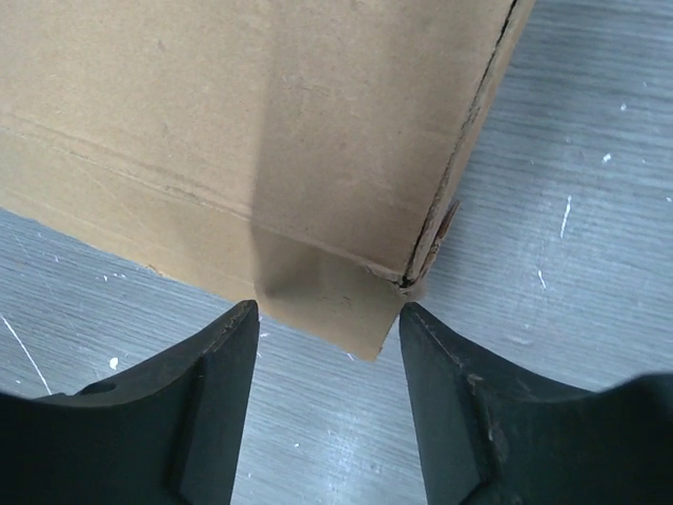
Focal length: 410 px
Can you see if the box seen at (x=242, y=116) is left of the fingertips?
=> yes
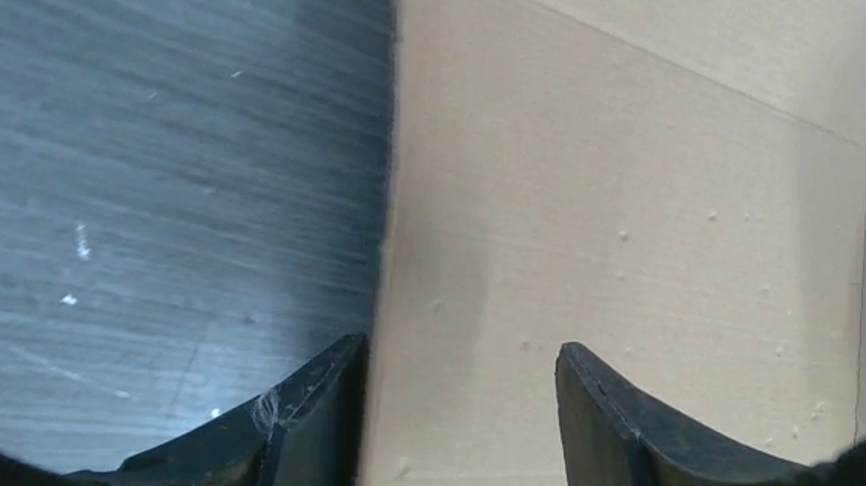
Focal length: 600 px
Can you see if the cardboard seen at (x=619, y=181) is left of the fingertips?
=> no
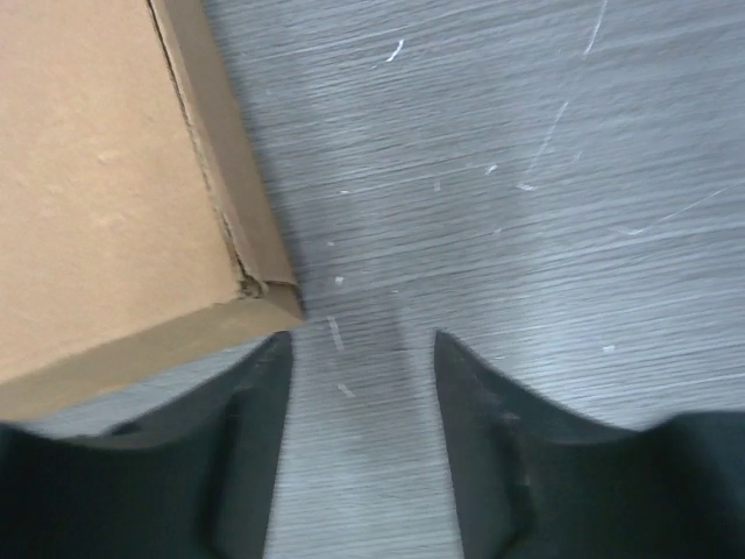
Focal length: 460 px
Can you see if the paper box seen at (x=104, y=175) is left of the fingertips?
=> yes
